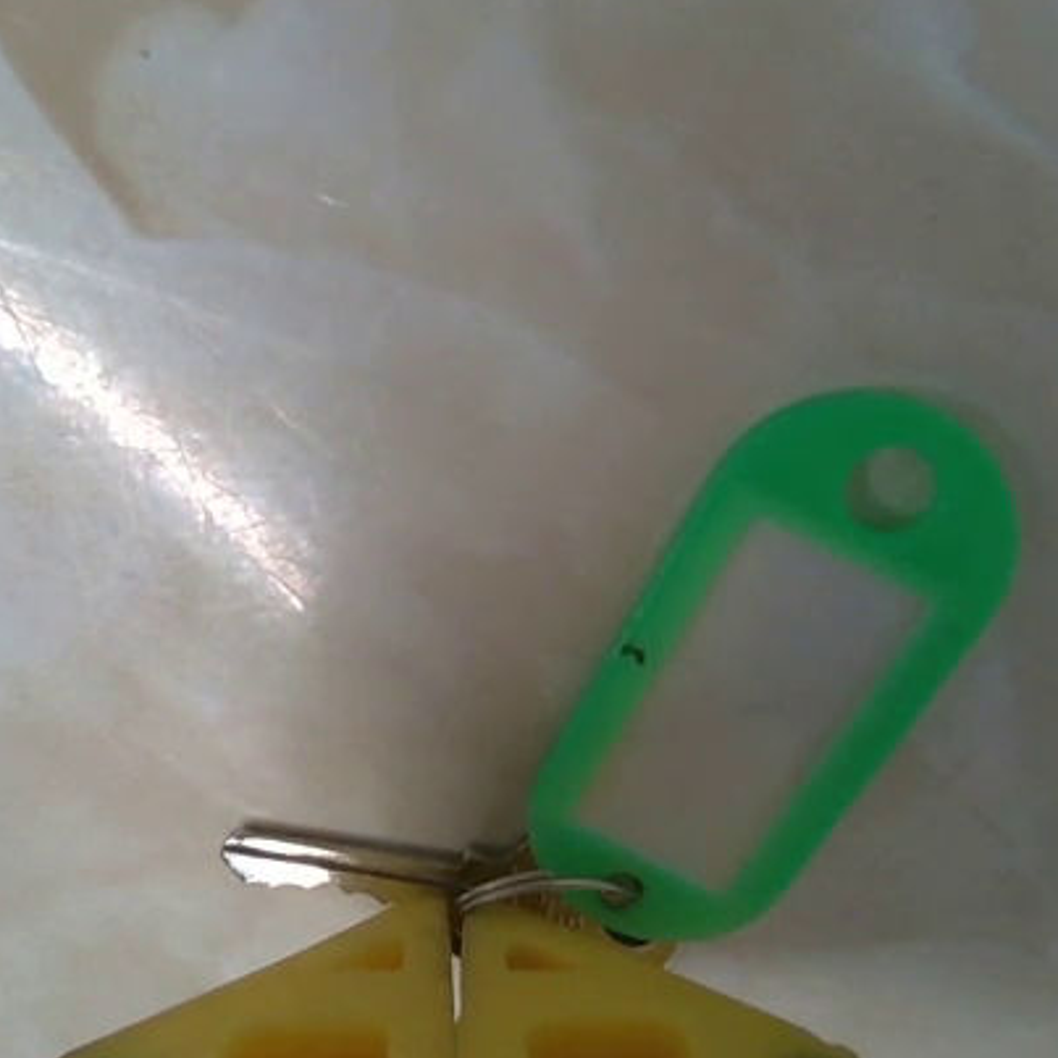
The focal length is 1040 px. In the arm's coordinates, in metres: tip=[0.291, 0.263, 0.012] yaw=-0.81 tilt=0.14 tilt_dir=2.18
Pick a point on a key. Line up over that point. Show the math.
Key: at (329, 854)
Where the gripper would land: (467, 922)
Error right in the picture ≈ -0.013 m
Error up in the picture ≈ 0.007 m
Picture right, in the arm's axes = (cos(yaw), sin(yaw)) = (cos(-0.81), sin(-0.81)) = (0.689, -0.724)
Picture up, in the arm's axes = (-sin(yaw), cos(yaw)) = (0.724, 0.689)
Move = error right × picture right + error up × picture up = -0.013 × (0.689, -0.724) + 0.007 × (0.724, 0.689) = (-0.004, 0.014) m
Target = tip + move = (0.291, 0.263) + (-0.004, 0.014) = (0.287, 0.277) m
Distance to move = √((-0.004)² + 0.014²) = 0.015 m
Lined up before the move (within 0.02 m)? 0.015 < 0.02, so yes
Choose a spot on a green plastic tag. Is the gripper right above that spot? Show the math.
Green plastic tag: at (783, 673)
Where the gripper would land: (467, 922)
Error right in the picture ≈ 0.024 m
Error up in the picture ≈ 0.030 m
Picture right, in the arm's axes = (cos(yaw), sin(yaw)) = (cos(-0.81), sin(-0.81)) = (0.689, -0.724)
Picture up, in the arm's axes = (-sin(yaw), cos(yaw)) = (0.724, 0.689)
Move = error right × picture right + error up × picture up = 0.024 × (0.689, -0.724) + 0.030 × (0.724, 0.689) = (0.038, 0.003) m
Target = tip + move = (0.291, 0.263) + (0.038, 0.003) = (0.329, 0.266) m
Distance to move = √(0.038² + 0.003²) = 0.038 m
Lined up (within 0.02 m)? 0.038 ≥ 0.02, so no
